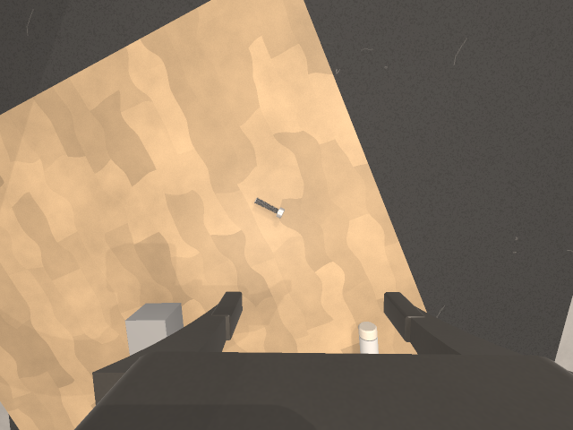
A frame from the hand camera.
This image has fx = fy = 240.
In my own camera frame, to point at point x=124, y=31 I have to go up.
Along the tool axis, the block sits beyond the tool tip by 7.6 cm.
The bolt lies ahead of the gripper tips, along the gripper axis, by 9.6 cm.
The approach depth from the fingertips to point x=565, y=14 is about 9.5 cm.
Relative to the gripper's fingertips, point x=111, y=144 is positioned 17.2 cm left, 9.5 cm up and 10.2 cm forward.
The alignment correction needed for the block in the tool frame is 12.9 cm left and 5.9 cm down.
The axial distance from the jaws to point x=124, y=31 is 9.9 cm.
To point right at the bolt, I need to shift 3.0 cm left and 3.9 cm up.
